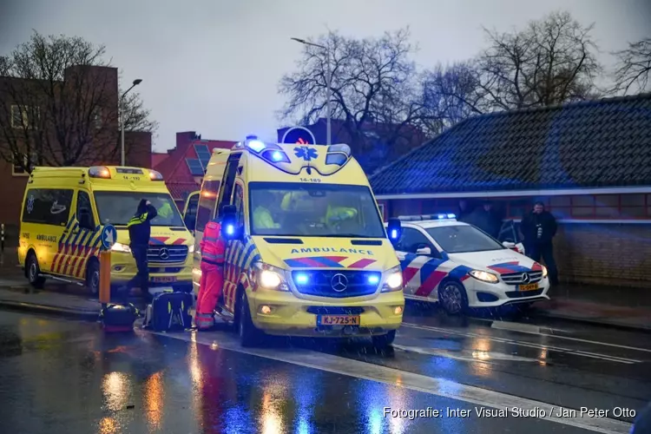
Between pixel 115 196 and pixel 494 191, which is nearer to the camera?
pixel 115 196

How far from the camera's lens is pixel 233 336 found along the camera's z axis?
35.7ft

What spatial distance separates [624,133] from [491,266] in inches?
307

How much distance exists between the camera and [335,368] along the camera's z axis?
874 cm

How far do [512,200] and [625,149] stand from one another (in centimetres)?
313

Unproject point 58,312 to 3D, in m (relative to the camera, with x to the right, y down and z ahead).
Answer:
(-4.63, 1.66, 13.39)

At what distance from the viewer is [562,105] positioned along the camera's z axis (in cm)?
2198

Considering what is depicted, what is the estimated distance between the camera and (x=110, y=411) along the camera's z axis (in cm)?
687

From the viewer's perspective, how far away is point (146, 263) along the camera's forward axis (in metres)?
14.9

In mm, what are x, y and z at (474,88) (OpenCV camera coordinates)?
(9224, -7933, 47844)

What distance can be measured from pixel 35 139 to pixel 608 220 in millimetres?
24316

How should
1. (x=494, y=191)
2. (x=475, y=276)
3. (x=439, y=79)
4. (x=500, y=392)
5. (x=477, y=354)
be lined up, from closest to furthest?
(x=500, y=392)
(x=477, y=354)
(x=475, y=276)
(x=494, y=191)
(x=439, y=79)

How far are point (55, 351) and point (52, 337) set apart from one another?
1.24 metres

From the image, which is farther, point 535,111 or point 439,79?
point 439,79

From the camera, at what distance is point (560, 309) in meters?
14.4

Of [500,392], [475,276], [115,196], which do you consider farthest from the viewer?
[115,196]

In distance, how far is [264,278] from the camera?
31.2 feet

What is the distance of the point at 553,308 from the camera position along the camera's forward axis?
573 inches

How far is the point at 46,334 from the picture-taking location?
11.1 meters

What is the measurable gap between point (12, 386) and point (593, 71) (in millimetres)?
40985

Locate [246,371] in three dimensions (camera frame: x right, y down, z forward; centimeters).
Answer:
(-87, 171, 850)

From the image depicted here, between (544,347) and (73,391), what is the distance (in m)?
6.25

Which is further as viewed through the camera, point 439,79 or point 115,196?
point 439,79
